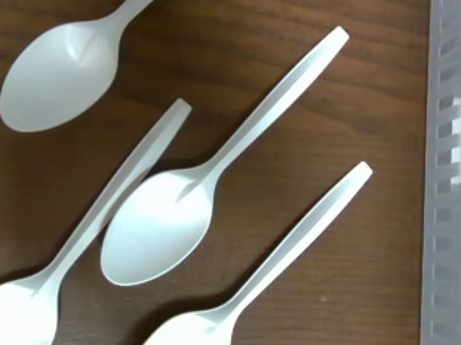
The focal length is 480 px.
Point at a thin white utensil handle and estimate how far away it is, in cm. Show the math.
Location: (335, 200)
Edges: (228, 308), (369, 167)
Apparent span = √((369 − 228)² + (308 − 167)²) = 199 px
Actual span ≈ 10.0 cm
Depth = focal length × actual span ÷ apparent span = 480 × 10.0 ÷ 199 = 24.1 cm
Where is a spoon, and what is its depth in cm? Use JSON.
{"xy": [157, 230], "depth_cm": 21.2}
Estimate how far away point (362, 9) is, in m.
0.24
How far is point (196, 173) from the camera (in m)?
0.22
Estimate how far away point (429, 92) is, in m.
0.24
